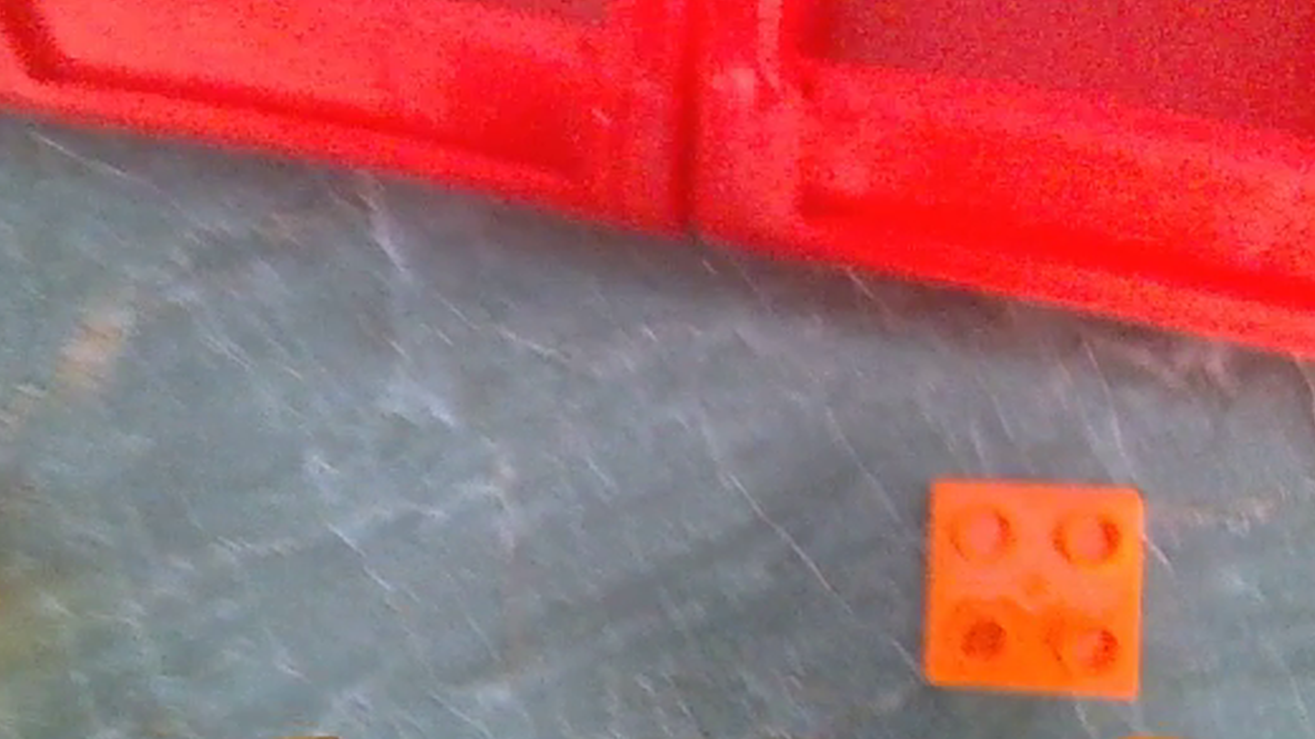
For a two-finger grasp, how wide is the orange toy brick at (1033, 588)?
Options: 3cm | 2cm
3cm
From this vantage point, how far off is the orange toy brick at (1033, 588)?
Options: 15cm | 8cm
15cm
